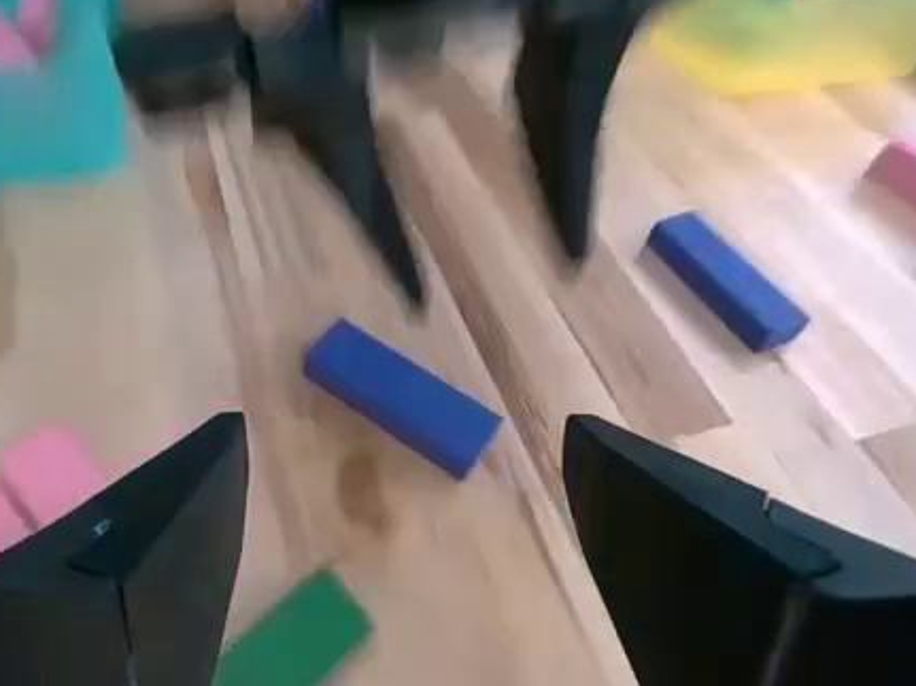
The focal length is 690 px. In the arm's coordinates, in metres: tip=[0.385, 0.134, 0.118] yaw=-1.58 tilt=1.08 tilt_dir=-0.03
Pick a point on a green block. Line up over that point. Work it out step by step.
Green block: at (298, 642)
Where the gripper would land: (379, 664)
Gap right in the picture ≈ -0.023 m
Gap up in the picture ≈ 0.003 m
Picture right, in the arm's axes = (cos(yaw), sin(yaw)) = (cos(-1.58), sin(-1.58)) = (-0.009, -1.000)
Picture up, in the arm's axes = (-sin(yaw), cos(yaw)) = (1.000, -0.009)
Move = gap right × picture right + gap up × picture up = -0.023 × (-0.009, -1.000) + 0.003 × (1.000, -0.009) = (0.003, 0.023) m
New position = tip + move = (0.385, 0.134) + (0.003, 0.023) = (0.388, 0.157) m
Distance to move = √(0.003² + 0.023²) = 0.023 m
Lined up already (within 0.02 m)? 0.023 ≥ 0.02, so no
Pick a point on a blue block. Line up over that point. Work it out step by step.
Blue block: at (426, 415)
Where the gripper would land: (379, 664)
Gap right in the picture ≈ 0.018 m
Gap up in the picture ≈ 0.080 m
Picture right, in the arm's axes = (cos(yaw), sin(yaw)) = (cos(-1.58), sin(-1.58)) = (-0.009, -1.000)
Picture up, in the arm's axes = (-sin(yaw), cos(yaw)) = (1.000, -0.009)
Move = gap right × picture right + gap up × picture up = 0.018 × (-0.009, -1.000) + 0.080 × (1.000, -0.009) = (0.080, -0.019) m
New position = tip + move = (0.385, 0.134) + (0.080, -0.019) = (0.465, 0.115) m
Distance to move = √(0.080² + (-0.019)²) = 0.082 m
Lined up already (within 0.02 m)? 0.082 ≥ 0.02, so no
